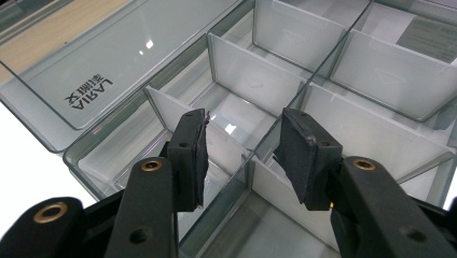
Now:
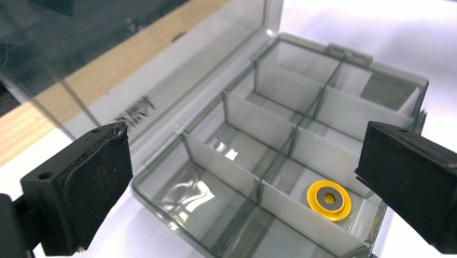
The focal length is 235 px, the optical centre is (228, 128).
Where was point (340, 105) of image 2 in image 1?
[367, 58]
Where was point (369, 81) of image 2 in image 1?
[408, 27]
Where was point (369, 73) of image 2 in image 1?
[409, 17]
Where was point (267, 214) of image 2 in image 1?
[261, 201]
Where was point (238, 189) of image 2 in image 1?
[222, 165]
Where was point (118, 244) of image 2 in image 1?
hidden
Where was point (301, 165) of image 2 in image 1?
hidden
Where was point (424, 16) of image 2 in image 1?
out of view
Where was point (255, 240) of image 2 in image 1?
[243, 234]
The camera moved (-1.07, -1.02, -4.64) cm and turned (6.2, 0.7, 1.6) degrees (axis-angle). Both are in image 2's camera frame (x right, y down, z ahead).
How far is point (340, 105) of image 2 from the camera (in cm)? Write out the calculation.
Same point in image 1: (367, 58)
Lens distortion: small
Corrected for the turn = (367, 58) rotated by (-6.2, -0.7, -1.6) degrees = (358, 82)
Disparity in y = 82 - 105 = -23 px
Pixels from centre = 82 - 128 = -46 px
Depth = (focal length * move down - pixels from centre * move ahead) / disparity = (235 * (-1.02) - (-46) * (-4.64)) / (-23) = (-239.7 - 213.44) / (-23) = -453.14 / (-23) = 19.7 cm
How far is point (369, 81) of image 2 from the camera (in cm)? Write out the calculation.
Same point in image 1: (408, 27)
Lens distortion: small
Corrected for the turn = (408, 27) rotated by (-6.2, -0.7, -1.6) degrees = (394, 52)
Disparity in y = 52 - 81 = -29 px
Pixels from centre = 52 - 128 = -76 px
Depth = (focal length * move down - pixels from centre * move ahead) / disparity = (235 * (-1.02) - (-76) * (-4.64)) / (-29) = (-239.7 - 352.64) / (-29) = -592.34 / (-29) = 20.4 cm
